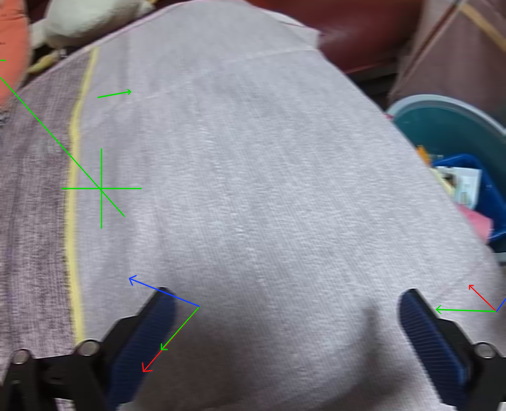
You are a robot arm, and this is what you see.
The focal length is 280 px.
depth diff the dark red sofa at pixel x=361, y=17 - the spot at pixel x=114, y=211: 26.6 cm.
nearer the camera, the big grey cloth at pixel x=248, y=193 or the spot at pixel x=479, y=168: The big grey cloth at pixel x=248, y=193.
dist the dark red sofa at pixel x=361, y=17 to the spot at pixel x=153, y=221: 56.1 cm.
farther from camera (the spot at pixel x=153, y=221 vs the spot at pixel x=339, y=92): The spot at pixel x=339, y=92.
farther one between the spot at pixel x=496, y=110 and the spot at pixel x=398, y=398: The spot at pixel x=496, y=110.
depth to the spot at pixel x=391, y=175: 16.6 cm.
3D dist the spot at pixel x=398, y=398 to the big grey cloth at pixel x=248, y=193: 14.8 cm.
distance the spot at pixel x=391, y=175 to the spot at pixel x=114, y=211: 19.2 cm.
